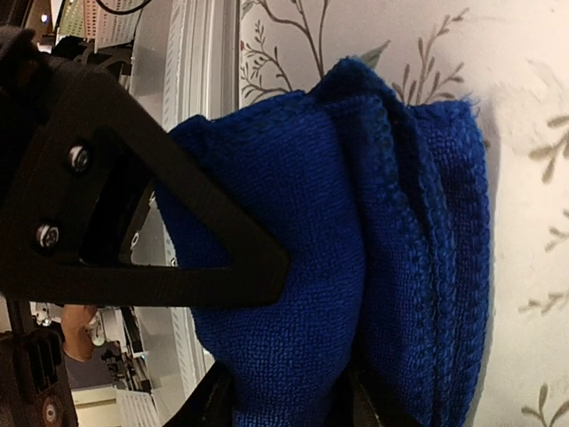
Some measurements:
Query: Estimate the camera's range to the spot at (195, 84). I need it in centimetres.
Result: 21.9 cm
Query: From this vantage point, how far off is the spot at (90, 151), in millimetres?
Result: 64 mm
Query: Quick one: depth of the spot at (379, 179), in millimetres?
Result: 70 mm
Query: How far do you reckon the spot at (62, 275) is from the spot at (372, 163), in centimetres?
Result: 7.9 cm
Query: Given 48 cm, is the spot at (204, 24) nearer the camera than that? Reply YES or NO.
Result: YES
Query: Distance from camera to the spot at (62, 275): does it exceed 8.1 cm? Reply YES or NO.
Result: NO
